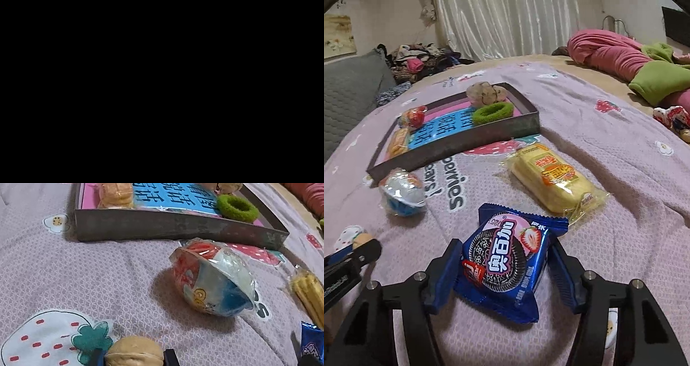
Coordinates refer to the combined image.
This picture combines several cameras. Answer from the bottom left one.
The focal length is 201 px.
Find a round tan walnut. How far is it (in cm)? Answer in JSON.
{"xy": [134, 362], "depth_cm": 10.5}
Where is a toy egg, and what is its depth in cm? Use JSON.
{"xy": [214, 281], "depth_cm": 12.3}
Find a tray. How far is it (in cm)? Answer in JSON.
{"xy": [171, 228], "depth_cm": 20.5}
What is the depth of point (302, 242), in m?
0.278
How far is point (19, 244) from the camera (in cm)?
16.8
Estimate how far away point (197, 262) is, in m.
0.127
